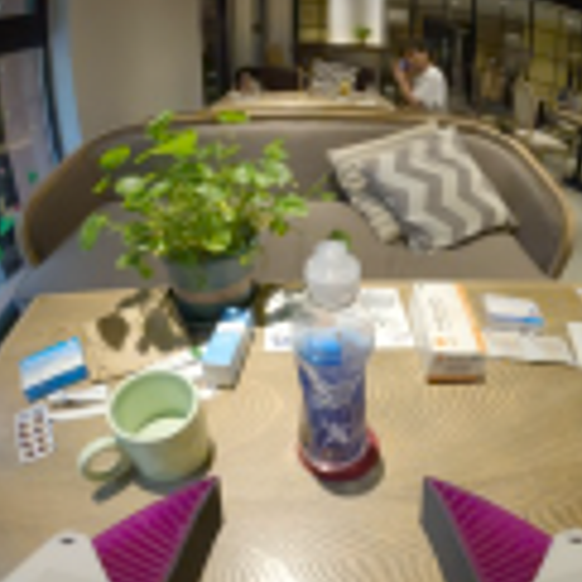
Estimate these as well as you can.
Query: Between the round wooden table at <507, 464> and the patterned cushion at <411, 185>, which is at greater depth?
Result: the patterned cushion
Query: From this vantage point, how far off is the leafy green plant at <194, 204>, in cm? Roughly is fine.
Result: ~52 cm
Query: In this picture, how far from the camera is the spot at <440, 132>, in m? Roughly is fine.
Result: ~1.35 m
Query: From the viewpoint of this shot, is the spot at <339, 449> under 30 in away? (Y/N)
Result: Y
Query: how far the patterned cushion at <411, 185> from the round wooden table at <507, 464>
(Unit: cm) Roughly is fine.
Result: ~103 cm
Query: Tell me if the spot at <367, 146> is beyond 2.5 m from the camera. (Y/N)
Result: N
